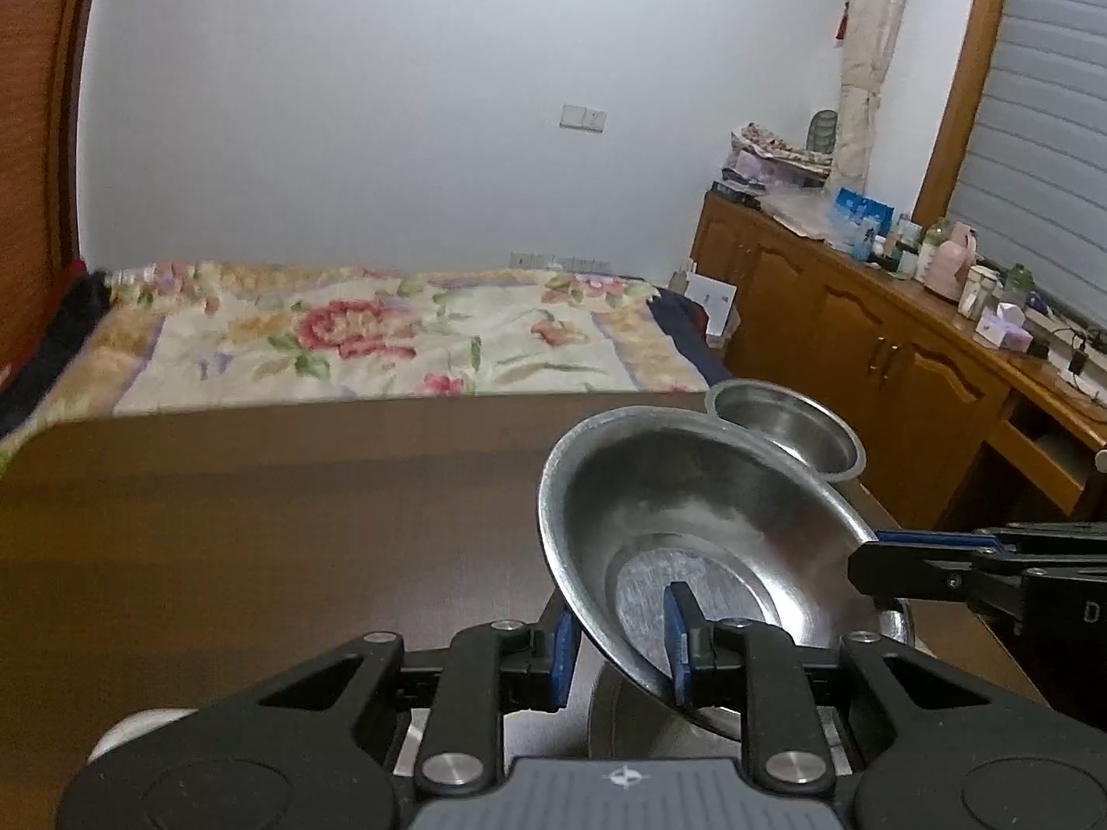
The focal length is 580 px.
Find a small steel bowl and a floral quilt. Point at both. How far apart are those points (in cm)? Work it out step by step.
Small steel bowl: pixel (777, 413), depth ≈ 46.0 cm
Floral quilt: pixel (191, 336), depth ≈ 85.2 cm
Difference in the image plane ≈ 97.4 cm
Depth difference = 85.2 - 46.0 = 39.2 cm
Straight-line distance = √(difference in the image plane² + depth difference²) = √(97.4² + 39.2²) = 105.0 cm
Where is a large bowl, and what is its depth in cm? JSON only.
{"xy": [651, 498], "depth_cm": 19.3}
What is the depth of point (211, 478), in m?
0.291
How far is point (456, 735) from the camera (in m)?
0.066
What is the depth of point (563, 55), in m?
1.643
